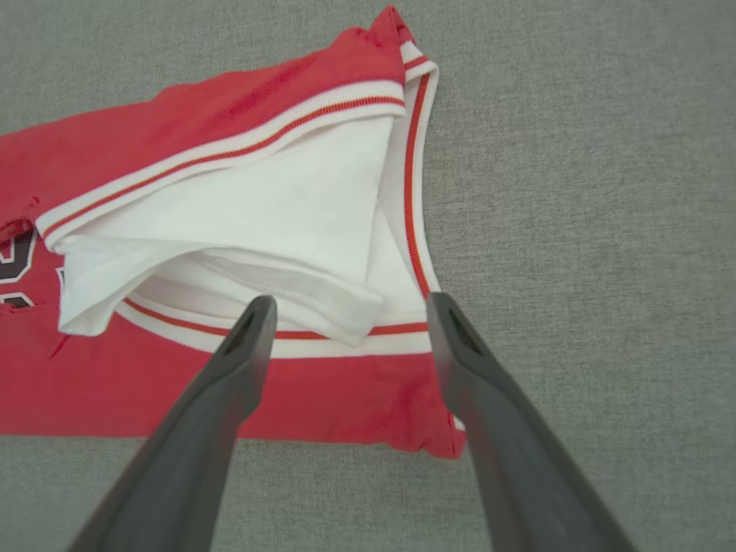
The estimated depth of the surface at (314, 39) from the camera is 0.193 meters.
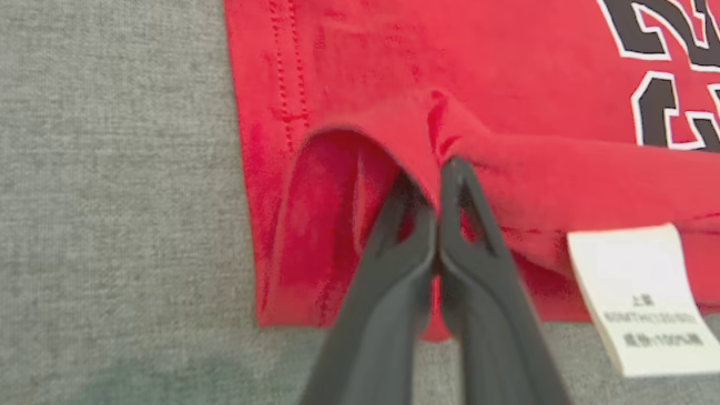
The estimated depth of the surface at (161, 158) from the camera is 0.131 meters.
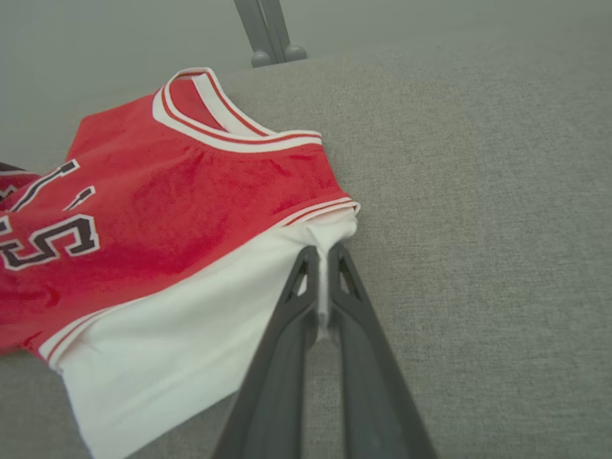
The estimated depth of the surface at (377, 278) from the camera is 0.179 meters.
